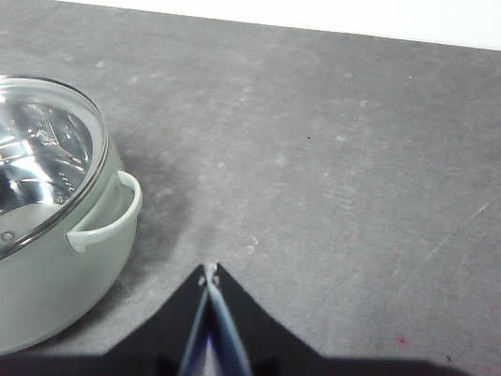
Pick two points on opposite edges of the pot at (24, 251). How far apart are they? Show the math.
Real size ≈ 25.0 cm
Edges: (23, 76), (23, 349)
Size in the image = 349 - 76 = 273 px
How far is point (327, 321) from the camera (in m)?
0.375
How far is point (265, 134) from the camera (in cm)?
55.2
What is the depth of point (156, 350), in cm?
8.0
